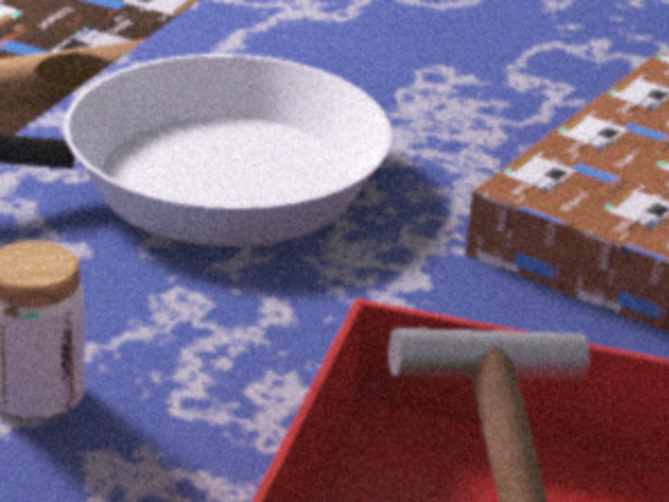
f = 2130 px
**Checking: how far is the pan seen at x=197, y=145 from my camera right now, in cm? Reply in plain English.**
In camera coordinates, the pan seen at x=197, y=145 has a depth of 162 cm.

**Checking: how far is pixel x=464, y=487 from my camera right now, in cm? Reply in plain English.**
In camera coordinates, pixel x=464, y=487 has a depth of 128 cm.

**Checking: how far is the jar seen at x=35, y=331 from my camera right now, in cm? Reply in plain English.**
In camera coordinates, the jar seen at x=35, y=331 has a depth of 127 cm.

